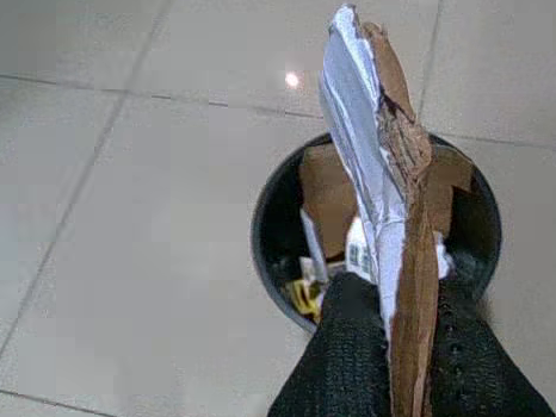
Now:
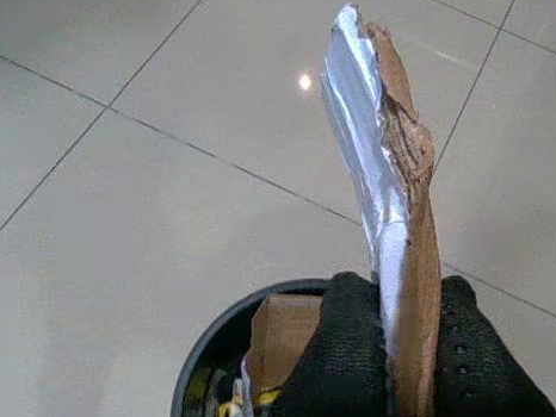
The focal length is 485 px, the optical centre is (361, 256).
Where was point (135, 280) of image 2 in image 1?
[191, 223]
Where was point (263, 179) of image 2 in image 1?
[277, 111]
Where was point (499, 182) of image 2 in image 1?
[492, 55]
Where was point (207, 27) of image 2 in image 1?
[190, 2]
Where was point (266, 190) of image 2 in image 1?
[283, 119]
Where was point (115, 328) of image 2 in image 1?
[185, 265]
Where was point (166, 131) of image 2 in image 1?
[181, 97]
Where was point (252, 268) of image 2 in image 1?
hidden
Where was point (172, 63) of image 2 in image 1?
[169, 40]
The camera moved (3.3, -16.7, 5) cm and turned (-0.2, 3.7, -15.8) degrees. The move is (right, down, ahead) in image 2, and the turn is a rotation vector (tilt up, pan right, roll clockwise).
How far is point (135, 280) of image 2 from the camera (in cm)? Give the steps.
In image 1: (191, 223)
Lens distortion: small
Corrected for the turn = (191, 223) rotated by (0.2, -3.7, 15.8) degrees = (171, 170)
Parallax in y = 170 − 280 = -110 px
Pixels from centre = 170 − 256 = -86 px
Depth = (focal length × move down − pixels from centre × move ahead) / parallax = (485 × (-16.7) − (-86) × 5) / (-110) = (-8099.5 − (-430)) / (-110) = -7669.5 / (-110) = 69.7 cm
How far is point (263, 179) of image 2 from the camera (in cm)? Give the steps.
In image 1: (277, 111)
Lens distortion: small
Corrected for the turn = (277, 111) rotated by (0.2, -3.7, 15.8) degrees = (288, 86)
Parallax in y = 86 − 179 = -93 px
Pixels from centre = 86 − 256 = -170 px
Depth = (focal length × move down − pixels from centre × move ahead) / parallax = (485 × (-16.7) − (-170) × 5) / (-93) = (-8099.5 − (-850)) / (-93) = -7249.5 / (-93) = 78.0 cm
